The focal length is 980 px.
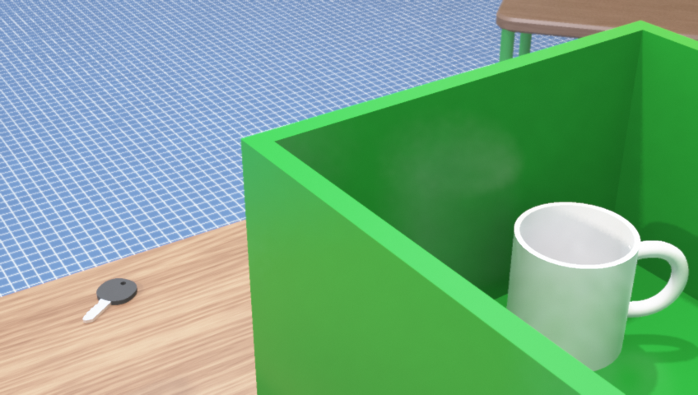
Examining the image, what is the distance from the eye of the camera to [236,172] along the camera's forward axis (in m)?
2.395

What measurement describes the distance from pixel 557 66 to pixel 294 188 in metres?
0.216

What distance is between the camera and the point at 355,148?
53.0cm

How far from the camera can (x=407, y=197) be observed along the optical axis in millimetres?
570

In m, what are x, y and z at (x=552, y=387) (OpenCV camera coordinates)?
(0.071, 0.066, 0.344)

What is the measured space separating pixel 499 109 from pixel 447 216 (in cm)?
7.1

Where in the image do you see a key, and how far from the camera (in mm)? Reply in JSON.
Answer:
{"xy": [111, 296], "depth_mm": 664}

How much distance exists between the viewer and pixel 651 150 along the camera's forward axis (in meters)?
0.655

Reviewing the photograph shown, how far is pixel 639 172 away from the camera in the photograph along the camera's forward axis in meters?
0.669

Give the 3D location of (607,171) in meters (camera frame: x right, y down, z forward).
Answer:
(0.177, -0.018, 0.675)

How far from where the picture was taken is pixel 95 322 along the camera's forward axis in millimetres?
644

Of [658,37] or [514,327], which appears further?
[658,37]

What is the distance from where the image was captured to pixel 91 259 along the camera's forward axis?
2.067 meters

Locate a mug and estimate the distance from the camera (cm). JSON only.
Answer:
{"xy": [582, 292], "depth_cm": 56.5}

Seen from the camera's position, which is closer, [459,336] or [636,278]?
[459,336]

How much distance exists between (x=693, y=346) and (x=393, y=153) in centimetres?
23.6

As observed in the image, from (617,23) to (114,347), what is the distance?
62.14 inches

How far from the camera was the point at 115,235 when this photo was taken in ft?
7.046

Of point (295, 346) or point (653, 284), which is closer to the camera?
point (295, 346)
